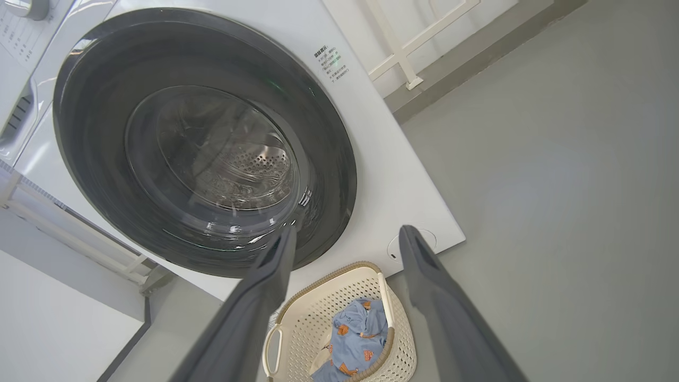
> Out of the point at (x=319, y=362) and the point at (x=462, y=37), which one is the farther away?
The point at (x=462, y=37).
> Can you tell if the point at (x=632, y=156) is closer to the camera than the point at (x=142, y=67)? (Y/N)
N.
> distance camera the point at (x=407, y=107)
111.5 cm.
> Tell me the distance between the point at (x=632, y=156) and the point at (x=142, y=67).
82.9 cm.
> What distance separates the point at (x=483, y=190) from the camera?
64.2 cm.
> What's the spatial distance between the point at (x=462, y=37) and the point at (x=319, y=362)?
135.9 cm.
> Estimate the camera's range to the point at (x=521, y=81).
84.2 cm.
